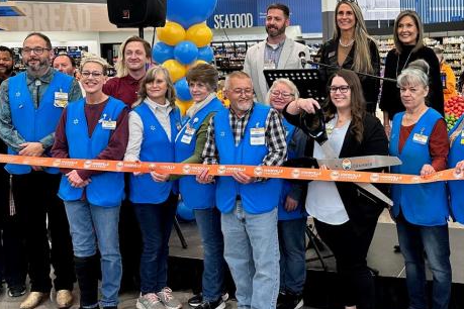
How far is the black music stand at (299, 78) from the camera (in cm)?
359.8
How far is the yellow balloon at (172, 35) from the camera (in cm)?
515.2
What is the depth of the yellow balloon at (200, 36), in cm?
527.7
